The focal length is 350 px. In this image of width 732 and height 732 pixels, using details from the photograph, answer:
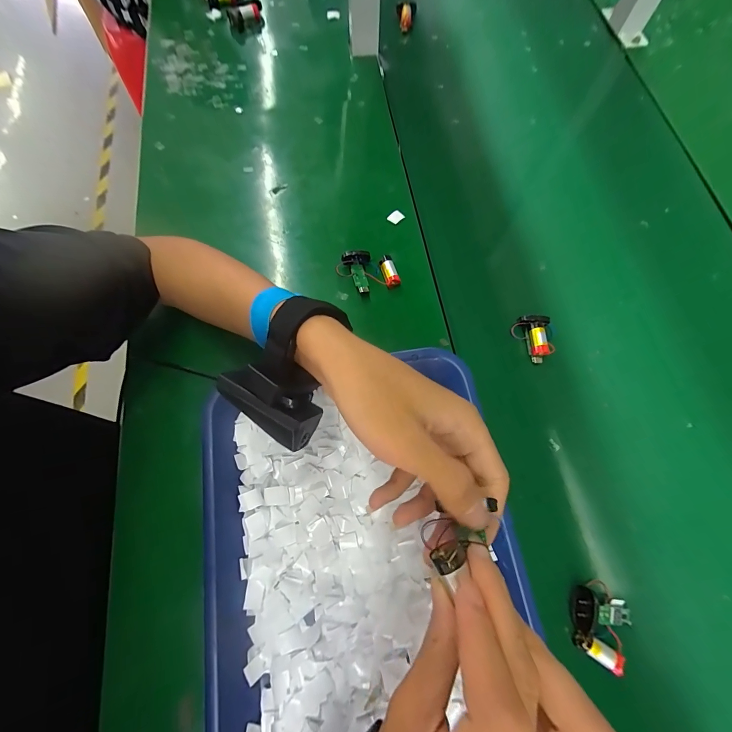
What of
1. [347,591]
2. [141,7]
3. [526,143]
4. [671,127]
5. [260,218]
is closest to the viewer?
[347,591]

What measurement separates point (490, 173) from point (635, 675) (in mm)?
801

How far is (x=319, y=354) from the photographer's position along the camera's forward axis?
0.20m

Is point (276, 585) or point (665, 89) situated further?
point (665, 89)

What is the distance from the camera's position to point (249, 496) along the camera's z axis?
11.95 inches

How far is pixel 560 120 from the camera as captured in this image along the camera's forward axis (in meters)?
0.59

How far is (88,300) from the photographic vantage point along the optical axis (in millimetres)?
258

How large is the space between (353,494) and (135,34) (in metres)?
1.30

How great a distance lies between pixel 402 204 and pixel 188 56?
40.7cm

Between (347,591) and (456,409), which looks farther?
(347,591)

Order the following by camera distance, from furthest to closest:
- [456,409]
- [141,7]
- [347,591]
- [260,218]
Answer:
[141,7] → [260,218] → [347,591] → [456,409]

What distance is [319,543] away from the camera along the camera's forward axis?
0.30 m

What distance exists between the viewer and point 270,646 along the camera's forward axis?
27.2 cm

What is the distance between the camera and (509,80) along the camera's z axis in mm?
559

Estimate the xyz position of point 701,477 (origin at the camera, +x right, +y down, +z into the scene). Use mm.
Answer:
(486, 161, 501)

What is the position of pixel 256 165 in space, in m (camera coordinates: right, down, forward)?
(-0.143, -0.262, 0.453)

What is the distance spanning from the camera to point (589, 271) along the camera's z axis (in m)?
0.63

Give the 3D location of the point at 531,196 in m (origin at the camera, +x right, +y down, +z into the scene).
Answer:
(0.309, -0.317, 0.646)

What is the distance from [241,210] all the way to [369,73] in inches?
12.07

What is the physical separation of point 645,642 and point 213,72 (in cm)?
101.8

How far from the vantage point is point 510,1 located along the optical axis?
0.60m

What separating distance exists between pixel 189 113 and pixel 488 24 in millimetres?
501

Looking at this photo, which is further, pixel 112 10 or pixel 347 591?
pixel 112 10
